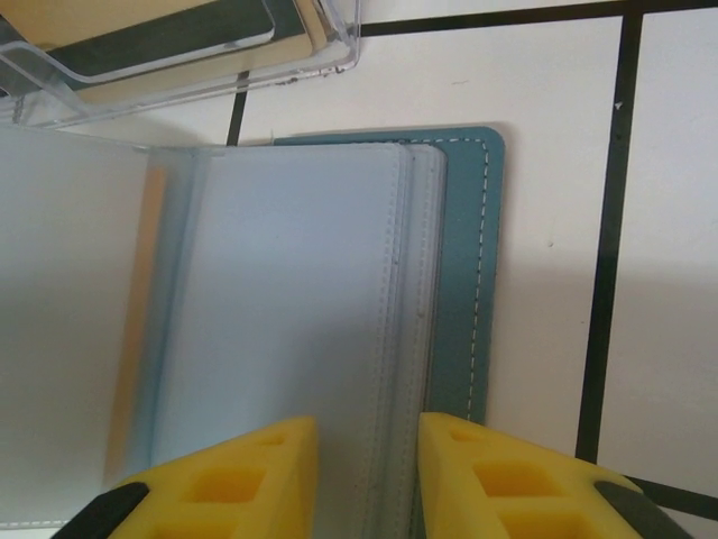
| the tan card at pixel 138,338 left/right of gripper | left |
